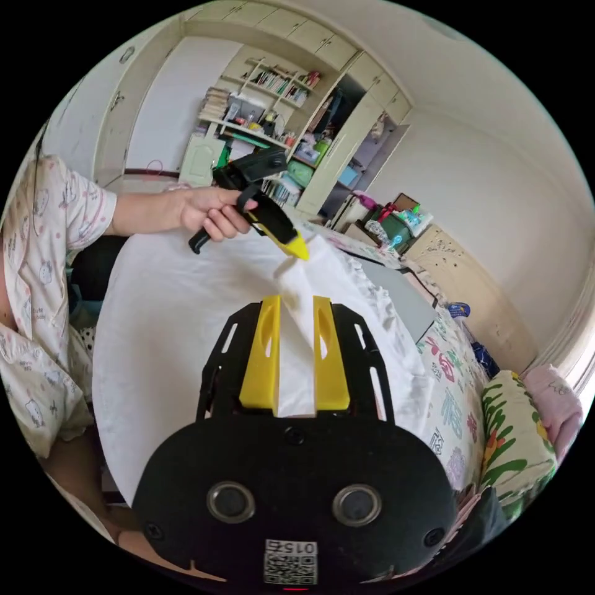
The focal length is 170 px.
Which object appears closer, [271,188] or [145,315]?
[145,315]

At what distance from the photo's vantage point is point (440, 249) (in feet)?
6.923

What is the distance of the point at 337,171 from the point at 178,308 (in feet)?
12.594

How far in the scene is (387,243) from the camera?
7.284ft

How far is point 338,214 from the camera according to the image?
10.106 feet

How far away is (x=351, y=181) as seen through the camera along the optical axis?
10.771 ft

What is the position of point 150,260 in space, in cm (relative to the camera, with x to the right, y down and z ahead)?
(-32.0, -8.7, 29.4)

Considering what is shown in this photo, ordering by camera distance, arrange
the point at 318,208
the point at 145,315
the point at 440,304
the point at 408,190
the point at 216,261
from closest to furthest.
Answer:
the point at 145,315, the point at 216,261, the point at 440,304, the point at 408,190, the point at 318,208

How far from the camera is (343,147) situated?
2.498m

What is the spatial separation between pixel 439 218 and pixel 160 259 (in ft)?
11.182

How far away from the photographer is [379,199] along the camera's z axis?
2.955 metres

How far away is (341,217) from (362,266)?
7.899 feet

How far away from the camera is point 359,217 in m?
2.817

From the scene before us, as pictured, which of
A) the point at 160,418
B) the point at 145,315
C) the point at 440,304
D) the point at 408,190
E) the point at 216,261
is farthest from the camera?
the point at 408,190

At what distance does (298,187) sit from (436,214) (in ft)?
8.399

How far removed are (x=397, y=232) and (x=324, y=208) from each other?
1.978 metres

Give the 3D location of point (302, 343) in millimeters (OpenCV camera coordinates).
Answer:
(11, 86, 341)

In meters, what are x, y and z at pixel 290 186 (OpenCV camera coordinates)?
(-0.100, -1.782, 2.391)

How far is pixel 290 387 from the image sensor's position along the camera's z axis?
0.889 feet

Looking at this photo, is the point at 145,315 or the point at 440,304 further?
the point at 440,304

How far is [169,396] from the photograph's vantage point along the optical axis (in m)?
0.181

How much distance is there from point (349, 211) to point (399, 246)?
1.091m

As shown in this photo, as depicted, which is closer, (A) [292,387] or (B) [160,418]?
(B) [160,418]
